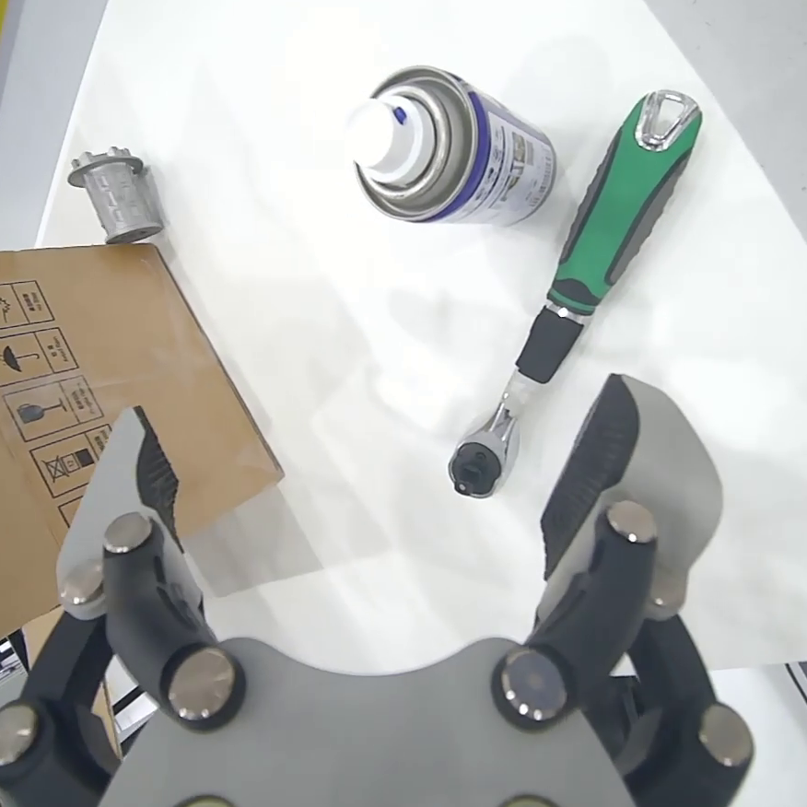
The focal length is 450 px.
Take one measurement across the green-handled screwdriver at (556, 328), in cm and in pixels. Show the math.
True span ≈ 20.8 cm
Edge pixels: (470, 495), (679, 93)
Apparent span = sqrt((679 - 470)^2 + (495 - 93)^2) = 453 px
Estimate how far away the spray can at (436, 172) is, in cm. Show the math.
True span ≈ 4.7 cm
Edge pixels: (405, 220), (488, 96)
Apparent span = sqrt((488 - 405)^2 + (220 - 96)^2) = 149 px
Depth = focal length * true span / apparent span = 450 * 4.7 / 149 = 14.2 cm
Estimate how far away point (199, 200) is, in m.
0.339
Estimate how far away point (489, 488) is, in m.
0.245
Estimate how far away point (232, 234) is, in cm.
33.2
